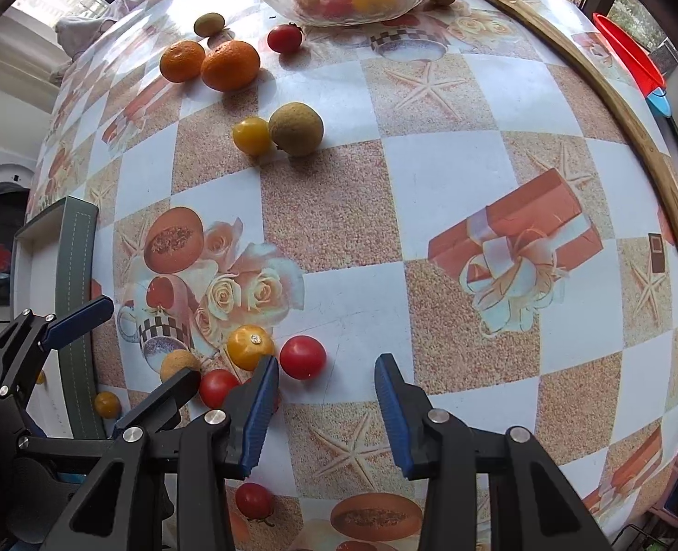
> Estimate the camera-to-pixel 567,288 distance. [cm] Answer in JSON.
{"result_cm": 11.0}
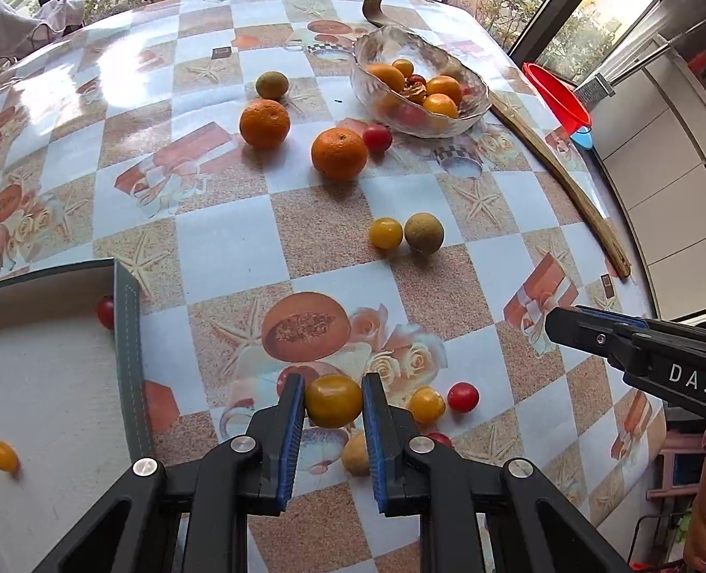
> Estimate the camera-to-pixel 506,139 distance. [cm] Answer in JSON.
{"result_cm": 29.3}
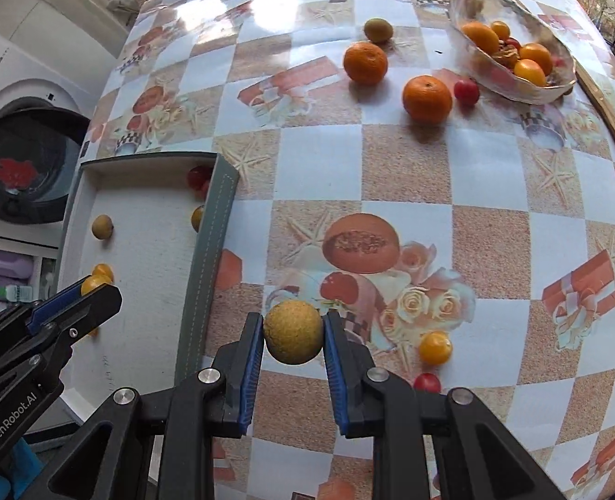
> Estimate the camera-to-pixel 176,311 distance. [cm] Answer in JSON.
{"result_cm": 21.5}
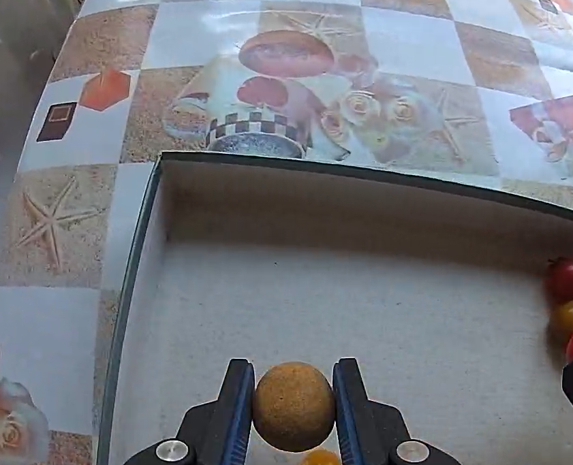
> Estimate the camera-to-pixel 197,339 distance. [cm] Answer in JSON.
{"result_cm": 16.4}
